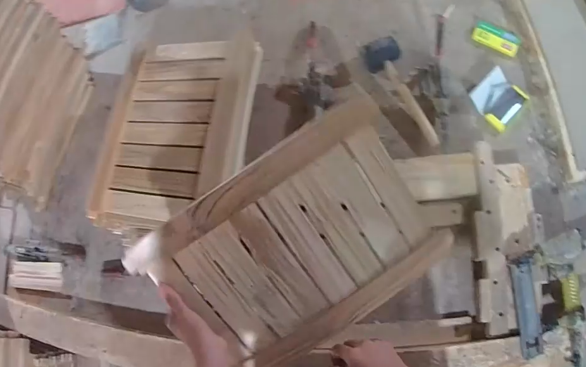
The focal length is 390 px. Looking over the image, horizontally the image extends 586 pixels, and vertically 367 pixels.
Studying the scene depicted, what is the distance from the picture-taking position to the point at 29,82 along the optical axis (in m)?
0.87

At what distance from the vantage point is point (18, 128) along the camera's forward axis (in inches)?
34.41

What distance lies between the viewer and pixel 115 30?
114.5 centimetres

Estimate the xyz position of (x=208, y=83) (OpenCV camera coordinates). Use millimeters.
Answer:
(-176, -203, 773)

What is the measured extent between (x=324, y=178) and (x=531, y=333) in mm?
517

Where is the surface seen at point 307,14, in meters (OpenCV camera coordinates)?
(0.041, -0.477, 1.038)

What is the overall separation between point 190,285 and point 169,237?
3.35 inches

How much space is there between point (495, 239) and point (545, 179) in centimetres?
20.9

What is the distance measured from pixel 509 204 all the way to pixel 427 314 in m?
0.28

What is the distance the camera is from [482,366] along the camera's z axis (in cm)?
64.5

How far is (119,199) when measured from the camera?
0.74 metres

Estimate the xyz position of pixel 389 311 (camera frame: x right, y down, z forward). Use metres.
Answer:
(0.197, 0.270, 0.767)

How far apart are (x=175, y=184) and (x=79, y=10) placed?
3.435ft

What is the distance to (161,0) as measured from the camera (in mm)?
1168

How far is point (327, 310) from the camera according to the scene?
60.0cm

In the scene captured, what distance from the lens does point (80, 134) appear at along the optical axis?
1.06 meters

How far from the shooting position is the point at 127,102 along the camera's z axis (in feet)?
2.65
